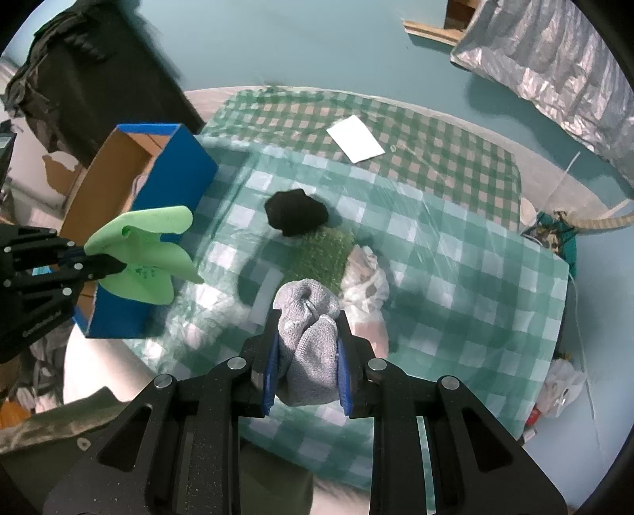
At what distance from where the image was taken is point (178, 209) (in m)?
0.194

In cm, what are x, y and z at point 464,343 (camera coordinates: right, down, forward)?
(18.9, 10.3, 23.5)

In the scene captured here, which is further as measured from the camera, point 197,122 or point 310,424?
point 197,122

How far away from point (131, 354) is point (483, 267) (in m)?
0.534

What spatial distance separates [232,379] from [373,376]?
0.153 ft

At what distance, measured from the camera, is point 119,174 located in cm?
36.3

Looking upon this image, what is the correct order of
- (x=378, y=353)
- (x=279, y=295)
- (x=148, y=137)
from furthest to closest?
(x=148, y=137), (x=378, y=353), (x=279, y=295)

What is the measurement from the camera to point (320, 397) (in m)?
0.095

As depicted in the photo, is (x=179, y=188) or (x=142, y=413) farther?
(x=179, y=188)

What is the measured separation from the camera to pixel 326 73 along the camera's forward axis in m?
0.662

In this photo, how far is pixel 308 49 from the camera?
1.879 ft

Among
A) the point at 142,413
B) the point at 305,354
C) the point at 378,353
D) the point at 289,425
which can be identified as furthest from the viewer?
the point at 289,425

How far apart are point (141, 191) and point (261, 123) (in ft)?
2.363

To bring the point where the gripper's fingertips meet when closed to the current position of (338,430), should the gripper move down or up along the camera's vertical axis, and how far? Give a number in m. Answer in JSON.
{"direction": "down", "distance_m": 0.169}

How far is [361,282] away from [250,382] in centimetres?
17.7

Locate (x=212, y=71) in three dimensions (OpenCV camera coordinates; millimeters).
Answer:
(-396, -778, 751)

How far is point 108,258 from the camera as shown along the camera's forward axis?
141mm

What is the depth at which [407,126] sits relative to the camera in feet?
2.197

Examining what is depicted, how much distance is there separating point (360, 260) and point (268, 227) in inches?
5.31

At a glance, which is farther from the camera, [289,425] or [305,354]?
[289,425]

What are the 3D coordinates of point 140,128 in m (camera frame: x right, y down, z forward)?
(-0.273, -0.211, 0.290)

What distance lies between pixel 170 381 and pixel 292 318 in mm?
55

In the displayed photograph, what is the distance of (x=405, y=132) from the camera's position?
2.206 feet

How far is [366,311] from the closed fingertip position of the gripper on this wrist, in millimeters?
118

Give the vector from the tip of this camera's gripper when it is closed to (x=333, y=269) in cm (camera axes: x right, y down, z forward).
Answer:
(2.6, -2.3, 11.8)

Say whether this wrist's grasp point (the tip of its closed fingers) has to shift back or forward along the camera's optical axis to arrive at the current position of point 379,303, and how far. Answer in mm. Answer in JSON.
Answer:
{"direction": "forward", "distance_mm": 108}

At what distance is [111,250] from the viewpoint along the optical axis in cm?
13.9
